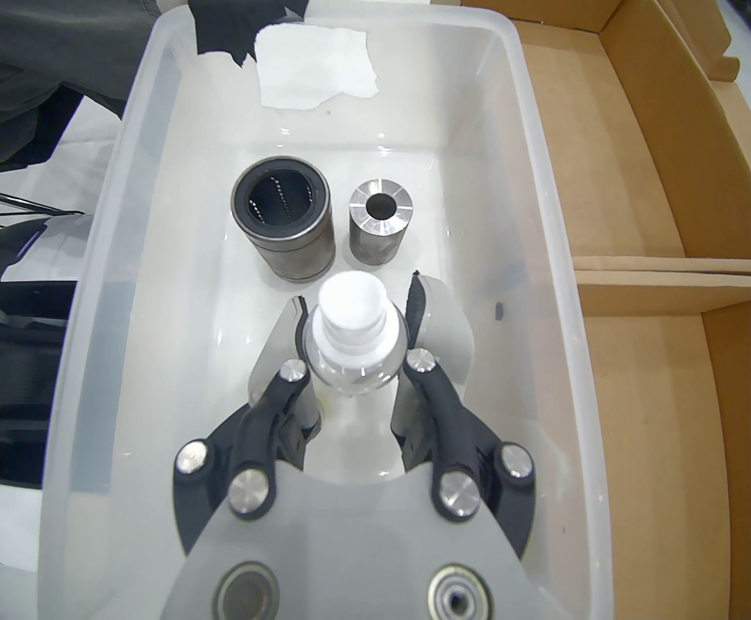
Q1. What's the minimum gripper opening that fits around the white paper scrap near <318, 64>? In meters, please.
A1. 0.046 m

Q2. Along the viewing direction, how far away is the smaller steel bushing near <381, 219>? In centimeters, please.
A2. 17.9 cm

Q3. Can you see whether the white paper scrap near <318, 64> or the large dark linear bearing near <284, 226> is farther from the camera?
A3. The white paper scrap

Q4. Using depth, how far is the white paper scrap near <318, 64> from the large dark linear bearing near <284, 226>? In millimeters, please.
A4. 115 mm

